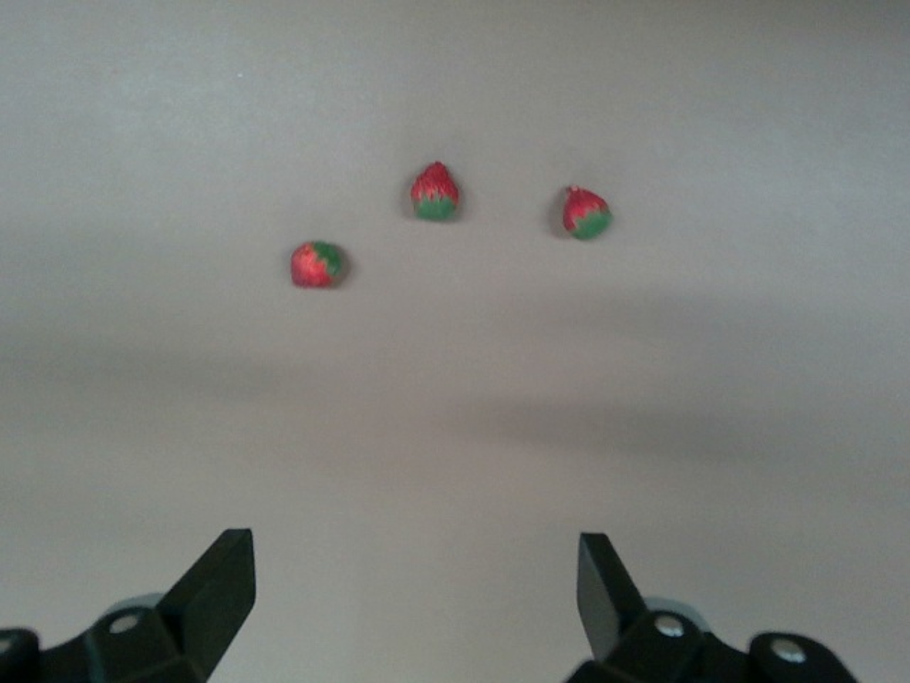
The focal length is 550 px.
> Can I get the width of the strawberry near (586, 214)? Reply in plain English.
Approximately 30 mm.
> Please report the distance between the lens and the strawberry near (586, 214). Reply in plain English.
Approximately 356 mm.
